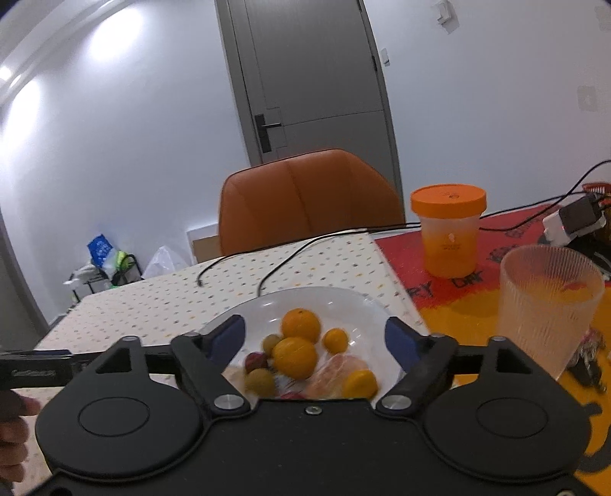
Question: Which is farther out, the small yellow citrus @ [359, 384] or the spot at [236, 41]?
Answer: The spot at [236, 41]

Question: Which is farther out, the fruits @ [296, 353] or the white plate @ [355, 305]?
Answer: The white plate

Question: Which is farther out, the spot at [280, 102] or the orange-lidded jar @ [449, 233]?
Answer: The spot at [280, 102]

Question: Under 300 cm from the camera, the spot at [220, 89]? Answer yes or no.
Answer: Yes

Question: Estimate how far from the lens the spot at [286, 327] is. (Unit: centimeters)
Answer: 26.8 cm

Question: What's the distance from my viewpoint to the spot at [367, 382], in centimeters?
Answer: 19.2 cm

